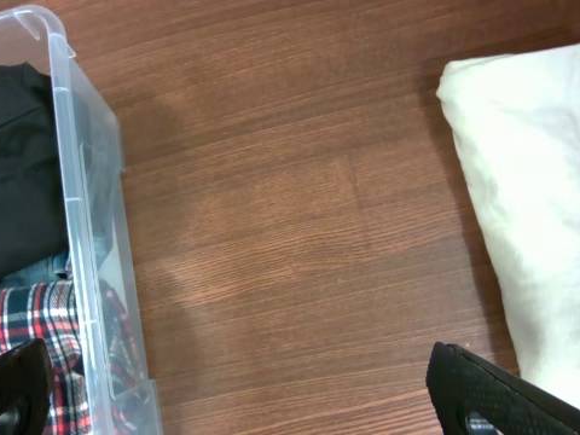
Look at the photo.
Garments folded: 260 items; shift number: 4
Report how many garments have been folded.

260 items

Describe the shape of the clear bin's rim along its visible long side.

The rim runs in a nearly straight line along that side.

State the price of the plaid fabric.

Can't tell from the photo.

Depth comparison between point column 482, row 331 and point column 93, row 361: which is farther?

Point column 482, row 331

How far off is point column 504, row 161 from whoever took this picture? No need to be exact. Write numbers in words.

Fourteen inches

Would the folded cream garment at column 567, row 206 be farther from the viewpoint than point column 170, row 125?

No

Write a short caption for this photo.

Fabrics and a clear bin on a wooden surface

